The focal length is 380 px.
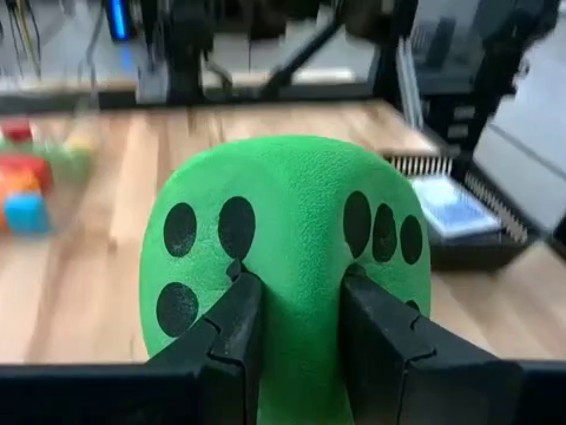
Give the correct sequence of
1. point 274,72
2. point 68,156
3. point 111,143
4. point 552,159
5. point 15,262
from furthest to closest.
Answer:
point 552,159, point 274,72, point 111,143, point 68,156, point 15,262

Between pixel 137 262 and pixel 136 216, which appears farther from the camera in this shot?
pixel 136 216

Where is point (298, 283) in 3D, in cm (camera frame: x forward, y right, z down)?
(8.8, 0.4, 1.6)

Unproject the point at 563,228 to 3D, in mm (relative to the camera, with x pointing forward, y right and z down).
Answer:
(393, 280, 16)

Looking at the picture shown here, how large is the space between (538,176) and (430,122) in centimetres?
183.7

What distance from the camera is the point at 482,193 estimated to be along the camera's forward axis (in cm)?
42.0

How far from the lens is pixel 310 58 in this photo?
2.128ft

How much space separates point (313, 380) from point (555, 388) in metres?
0.059

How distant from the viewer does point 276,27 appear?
1.332 ft

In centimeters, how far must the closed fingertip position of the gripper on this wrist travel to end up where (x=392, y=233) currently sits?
3.3

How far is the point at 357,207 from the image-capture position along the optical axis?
0.102 metres

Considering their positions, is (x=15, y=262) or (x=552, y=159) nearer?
(x=15, y=262)

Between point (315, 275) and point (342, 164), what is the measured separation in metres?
0.030

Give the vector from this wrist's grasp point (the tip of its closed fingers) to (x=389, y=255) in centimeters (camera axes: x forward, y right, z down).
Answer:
(0.7, 2.7, -0.7)

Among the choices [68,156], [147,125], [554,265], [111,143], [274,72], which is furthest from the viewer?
[274,72]

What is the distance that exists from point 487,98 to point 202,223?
81.2 centimetres

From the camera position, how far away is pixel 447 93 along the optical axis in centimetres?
73.7

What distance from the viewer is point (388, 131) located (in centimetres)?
62.1

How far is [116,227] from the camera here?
390mm

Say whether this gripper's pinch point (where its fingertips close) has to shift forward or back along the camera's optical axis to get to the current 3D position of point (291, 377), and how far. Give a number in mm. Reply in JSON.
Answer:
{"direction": "back", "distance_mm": 21}

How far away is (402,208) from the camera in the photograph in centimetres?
12.4

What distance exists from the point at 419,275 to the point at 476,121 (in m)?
0.762

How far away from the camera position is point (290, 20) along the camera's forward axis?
0.332m

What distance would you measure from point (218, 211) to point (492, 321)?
309 millimetres

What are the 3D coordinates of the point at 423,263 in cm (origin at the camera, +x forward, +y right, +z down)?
(13.5, 4.9, 1.8)

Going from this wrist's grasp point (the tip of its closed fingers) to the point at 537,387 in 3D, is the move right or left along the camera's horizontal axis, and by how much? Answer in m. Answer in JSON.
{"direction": "right", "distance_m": 0.019}
